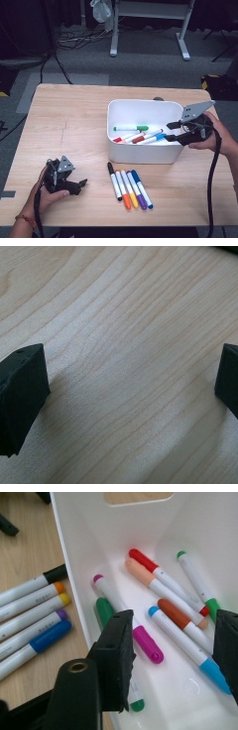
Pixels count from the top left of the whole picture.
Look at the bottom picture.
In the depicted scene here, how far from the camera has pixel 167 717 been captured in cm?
22.9

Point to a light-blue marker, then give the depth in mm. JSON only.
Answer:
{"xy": [190, 642], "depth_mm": 248}

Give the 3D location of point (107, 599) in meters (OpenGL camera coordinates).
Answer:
(-0.013, 0.014, -0.283)

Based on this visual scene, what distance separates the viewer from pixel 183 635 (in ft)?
0.83

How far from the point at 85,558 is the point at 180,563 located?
132 millimetres

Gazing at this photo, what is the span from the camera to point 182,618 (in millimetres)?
259

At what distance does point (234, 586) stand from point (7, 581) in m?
0.28

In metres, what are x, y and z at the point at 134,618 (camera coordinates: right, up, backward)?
(0.020, -0.009, -0.276)

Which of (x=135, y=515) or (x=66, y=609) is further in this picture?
(x=66, y=609)

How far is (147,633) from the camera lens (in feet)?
0.84

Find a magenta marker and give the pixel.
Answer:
(136, 631)

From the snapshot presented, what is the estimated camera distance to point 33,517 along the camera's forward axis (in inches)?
14.27

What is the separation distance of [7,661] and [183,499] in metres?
0.26

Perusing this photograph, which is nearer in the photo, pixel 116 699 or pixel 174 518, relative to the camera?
pixel 116 699

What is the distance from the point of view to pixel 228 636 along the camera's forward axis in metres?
0.08

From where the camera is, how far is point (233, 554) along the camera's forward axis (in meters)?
0.24

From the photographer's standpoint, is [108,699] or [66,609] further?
[66,609]

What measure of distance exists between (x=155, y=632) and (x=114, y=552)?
0.403 ft

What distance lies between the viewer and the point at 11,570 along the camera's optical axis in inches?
12.47
